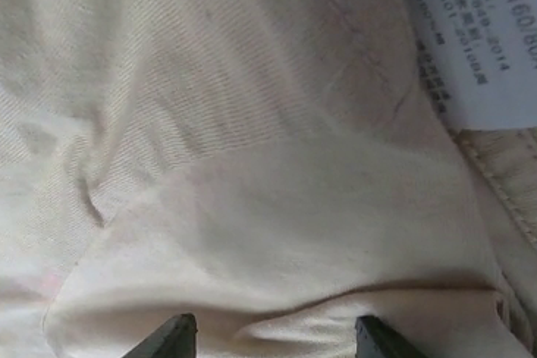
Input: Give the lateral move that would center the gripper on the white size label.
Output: right: 3.5 centimeters
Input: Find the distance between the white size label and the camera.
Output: approx. 8.9 centimeters
